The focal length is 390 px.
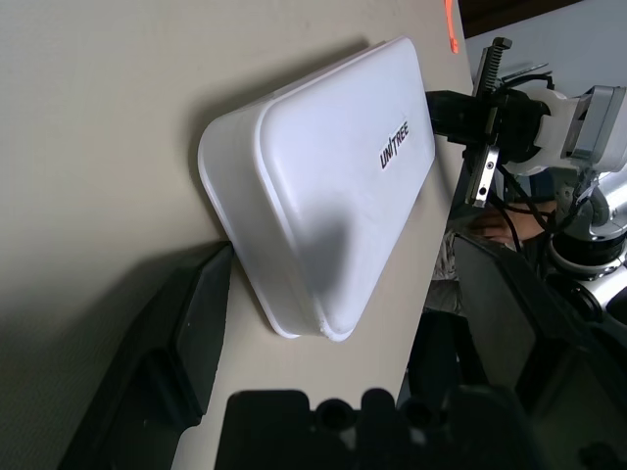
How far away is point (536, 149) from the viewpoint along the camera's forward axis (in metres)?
0.283

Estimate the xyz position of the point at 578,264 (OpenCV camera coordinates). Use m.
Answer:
(0.279, 0.029, 0.404)

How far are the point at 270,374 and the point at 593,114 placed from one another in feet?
0.790

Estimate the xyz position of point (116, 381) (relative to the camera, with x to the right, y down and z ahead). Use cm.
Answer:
(-3.6, 2.6, 6.9)

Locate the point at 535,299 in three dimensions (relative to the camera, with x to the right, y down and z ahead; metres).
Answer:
(0.048, 0.013, 0.083)

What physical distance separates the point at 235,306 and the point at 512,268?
0.086 metres

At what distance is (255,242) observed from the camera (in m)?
0.122

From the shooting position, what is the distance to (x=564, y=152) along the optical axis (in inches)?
10.09

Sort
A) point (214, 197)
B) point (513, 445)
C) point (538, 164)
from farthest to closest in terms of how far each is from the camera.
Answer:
point (538, 164) → point (214, 197) → point (513, 445)

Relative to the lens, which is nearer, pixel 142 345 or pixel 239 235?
pixel 142 345

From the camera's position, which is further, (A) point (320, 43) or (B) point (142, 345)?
(A) point (320, 43)

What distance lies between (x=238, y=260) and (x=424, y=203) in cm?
25.1

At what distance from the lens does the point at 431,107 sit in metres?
0.288

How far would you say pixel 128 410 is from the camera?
0.222ft

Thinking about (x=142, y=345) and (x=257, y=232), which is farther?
(x=257, y=232)

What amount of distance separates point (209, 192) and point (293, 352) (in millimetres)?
77

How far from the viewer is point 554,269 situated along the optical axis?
1.415 ft

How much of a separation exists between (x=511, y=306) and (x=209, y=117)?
0.100 metres

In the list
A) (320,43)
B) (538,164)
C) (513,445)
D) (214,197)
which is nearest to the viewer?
(513,445)

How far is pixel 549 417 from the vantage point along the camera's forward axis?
3.00 inches

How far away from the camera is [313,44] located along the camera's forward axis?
0.597 ft

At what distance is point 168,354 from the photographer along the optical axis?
7.6 cm

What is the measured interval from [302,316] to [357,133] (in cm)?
7.6
